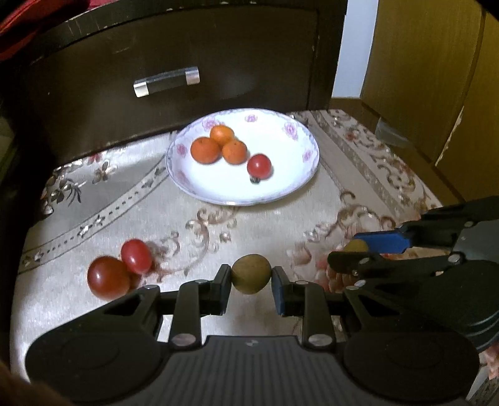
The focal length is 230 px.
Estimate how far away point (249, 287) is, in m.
0.143
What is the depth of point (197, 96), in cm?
29.8
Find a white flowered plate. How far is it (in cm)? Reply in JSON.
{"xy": [299, 184], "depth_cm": 22.2}
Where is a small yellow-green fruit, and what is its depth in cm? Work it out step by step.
Location: (251, 274)
Edge pixels: (251, 254), (252, 294)
Size in the image = √((252 - 251)² + (294 - 254)²) = 40 px
Physical size ≈ 2.7 cm
Distance from the camera = focal length · physical size / size in the image = 230 · 2.7 / 40 = 15.5 cm
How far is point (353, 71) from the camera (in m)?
0.710
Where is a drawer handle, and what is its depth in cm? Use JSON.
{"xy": [166, 81], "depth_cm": 25.0}
